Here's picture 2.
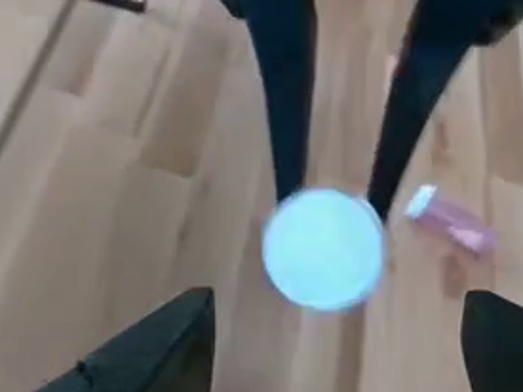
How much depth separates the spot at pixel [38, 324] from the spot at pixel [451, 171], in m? 0.122
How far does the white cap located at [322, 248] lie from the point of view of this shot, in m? 0.131
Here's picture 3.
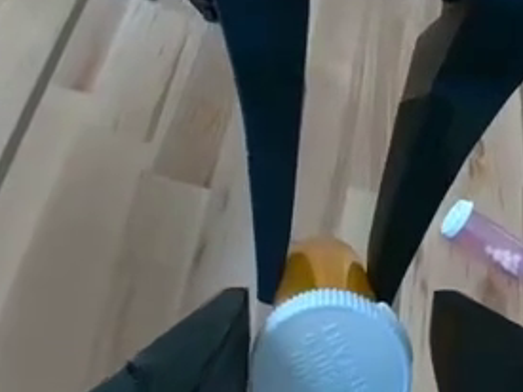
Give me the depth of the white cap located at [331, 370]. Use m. 0.094
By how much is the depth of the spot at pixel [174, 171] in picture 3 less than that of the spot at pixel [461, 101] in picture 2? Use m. 0.132
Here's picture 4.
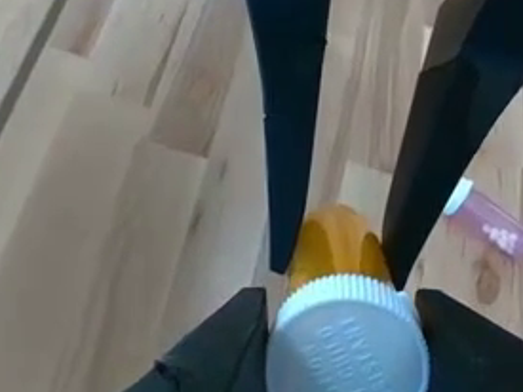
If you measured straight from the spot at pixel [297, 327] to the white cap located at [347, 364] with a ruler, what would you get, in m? 0.009
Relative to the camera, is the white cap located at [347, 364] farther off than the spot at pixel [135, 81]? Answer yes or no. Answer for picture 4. no
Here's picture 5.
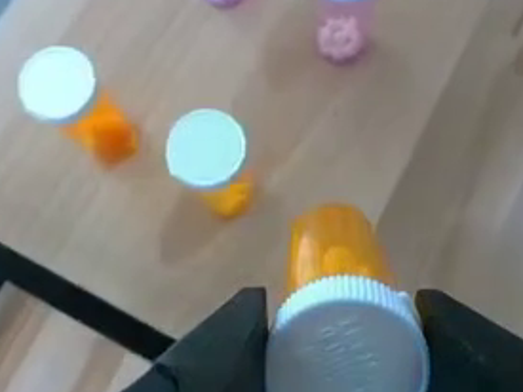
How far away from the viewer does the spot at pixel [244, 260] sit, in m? 0.255
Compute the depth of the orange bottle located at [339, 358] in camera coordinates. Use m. 0.089
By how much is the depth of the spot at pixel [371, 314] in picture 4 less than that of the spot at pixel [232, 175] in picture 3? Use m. 0.314
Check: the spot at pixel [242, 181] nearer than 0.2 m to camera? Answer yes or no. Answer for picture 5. no
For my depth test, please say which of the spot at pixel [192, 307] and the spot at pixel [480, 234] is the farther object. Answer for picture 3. spot at pixel [480, 234]
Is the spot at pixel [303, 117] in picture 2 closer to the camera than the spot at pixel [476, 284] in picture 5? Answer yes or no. yes
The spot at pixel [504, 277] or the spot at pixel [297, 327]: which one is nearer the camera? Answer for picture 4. spot at pixel [297, 327]
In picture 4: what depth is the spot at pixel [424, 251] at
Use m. 0.397
